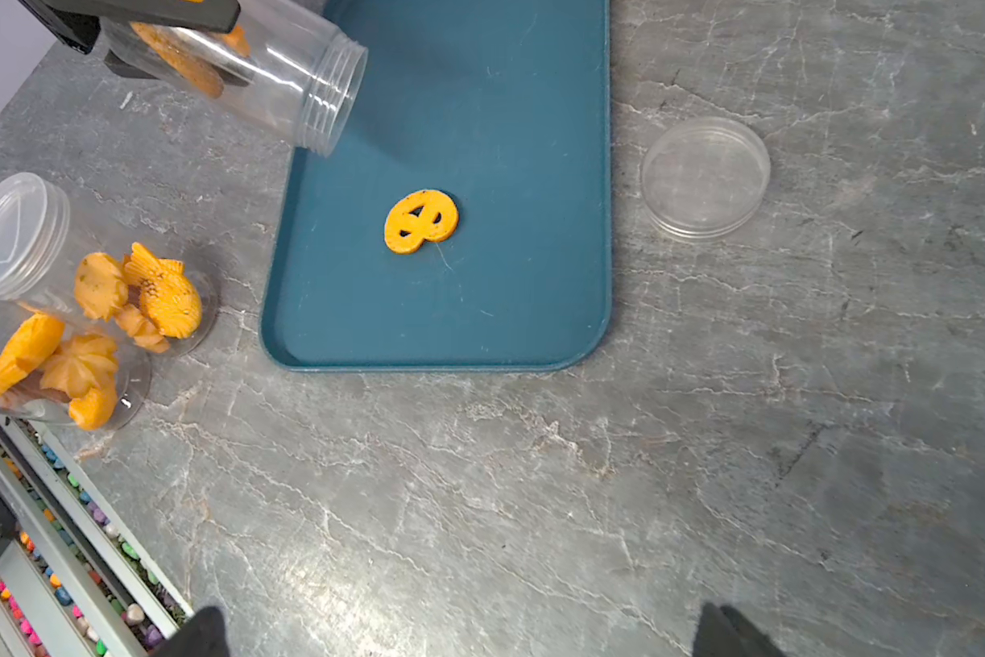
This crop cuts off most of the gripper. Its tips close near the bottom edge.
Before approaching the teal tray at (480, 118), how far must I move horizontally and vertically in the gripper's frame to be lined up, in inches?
Right: 0.4 inches, up: 1.9 inches
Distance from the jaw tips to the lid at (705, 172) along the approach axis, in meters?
0.249 meters
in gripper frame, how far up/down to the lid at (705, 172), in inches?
Up: 1.1 inches
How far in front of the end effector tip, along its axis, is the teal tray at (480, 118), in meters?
0.322 meters
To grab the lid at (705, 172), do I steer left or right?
Right
